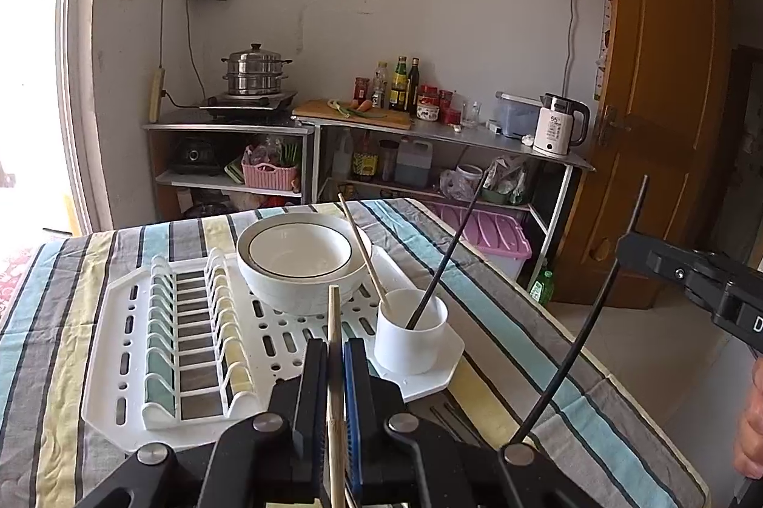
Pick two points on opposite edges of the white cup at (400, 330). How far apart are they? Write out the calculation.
True size ≈ 6.5 cm
Edge pixels: (376, 327), (444, 336)
Size in pixels = √((444 - 376)² + (336 - 327)²) = 69 px
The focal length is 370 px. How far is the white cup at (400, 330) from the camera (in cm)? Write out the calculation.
Depth = focal length · true size / size in pixels = 370 · 6.5 / 69 = 34.9 cm
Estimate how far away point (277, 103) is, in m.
1.335
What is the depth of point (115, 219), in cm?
132.2
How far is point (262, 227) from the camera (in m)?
0.456
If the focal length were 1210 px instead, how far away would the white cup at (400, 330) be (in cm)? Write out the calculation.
Depth = focal length · true size / size in pixels = 1210 · 6.5 / 69 = 114.0 cm
